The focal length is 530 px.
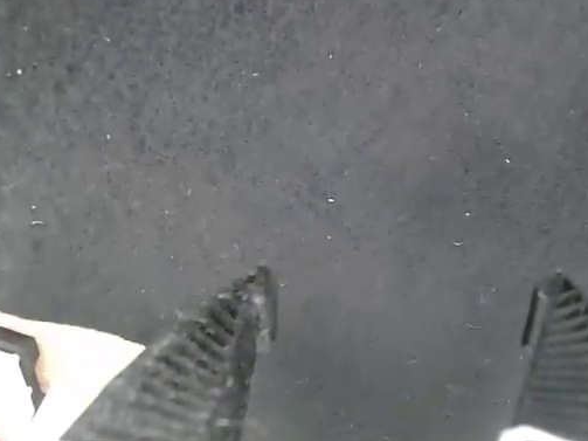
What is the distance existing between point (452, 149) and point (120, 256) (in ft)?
0.398

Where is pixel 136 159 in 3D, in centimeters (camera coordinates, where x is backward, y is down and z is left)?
(-17.7, -2.0, 5.2)

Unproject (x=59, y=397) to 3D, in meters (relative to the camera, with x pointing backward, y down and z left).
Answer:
(-0.222, 0.072, 0.095)

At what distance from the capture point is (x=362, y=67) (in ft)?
0.542

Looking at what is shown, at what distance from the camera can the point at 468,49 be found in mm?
164

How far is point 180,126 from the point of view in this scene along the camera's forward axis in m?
0.173

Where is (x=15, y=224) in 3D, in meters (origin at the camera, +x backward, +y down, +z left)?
(-0.185, 0.001, 0.094)

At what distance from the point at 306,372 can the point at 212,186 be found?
86mm

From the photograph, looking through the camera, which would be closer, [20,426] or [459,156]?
[459,156]

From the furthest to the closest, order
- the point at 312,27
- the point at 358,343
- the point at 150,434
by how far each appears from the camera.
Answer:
the point at 358,343 → the point at 312,27 → the point at 150,434

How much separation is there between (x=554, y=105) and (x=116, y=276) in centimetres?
16.2

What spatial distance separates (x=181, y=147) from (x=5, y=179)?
0.059 meters

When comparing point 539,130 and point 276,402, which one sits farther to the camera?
point 276,402

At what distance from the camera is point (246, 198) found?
0.600ft

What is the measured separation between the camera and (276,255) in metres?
0.192

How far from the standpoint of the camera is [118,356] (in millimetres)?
211

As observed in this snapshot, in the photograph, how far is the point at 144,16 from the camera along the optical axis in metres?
0.159

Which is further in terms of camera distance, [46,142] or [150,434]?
[46,142]

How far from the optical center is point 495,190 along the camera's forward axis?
0.597 ft

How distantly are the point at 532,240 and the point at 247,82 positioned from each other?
0.116 meters

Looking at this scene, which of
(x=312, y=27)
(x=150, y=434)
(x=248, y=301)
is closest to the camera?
(x=150, y=434)

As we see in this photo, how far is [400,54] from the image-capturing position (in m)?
0.164

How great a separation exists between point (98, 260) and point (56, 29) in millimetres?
77
